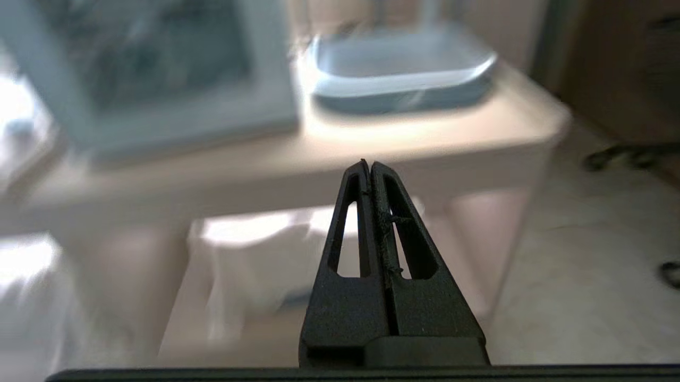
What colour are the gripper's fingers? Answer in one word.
Black
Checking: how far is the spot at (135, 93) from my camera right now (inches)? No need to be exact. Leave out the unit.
20
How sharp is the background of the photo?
The background is noticeably blurry.
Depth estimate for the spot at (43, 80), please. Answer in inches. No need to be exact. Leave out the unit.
19
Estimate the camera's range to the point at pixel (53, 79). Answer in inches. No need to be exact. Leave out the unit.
19
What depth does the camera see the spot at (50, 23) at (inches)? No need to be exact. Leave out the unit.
18
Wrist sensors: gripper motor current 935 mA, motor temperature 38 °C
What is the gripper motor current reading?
935 mA
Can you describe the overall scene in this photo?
A black two-fingered gripper points into a room with a pale table or counter. On the surface are a grey-framed object with a dark panel and a shallow, light-coloured tray-like container. Below it are pale, whitish items, and a light floor is visible to the right.
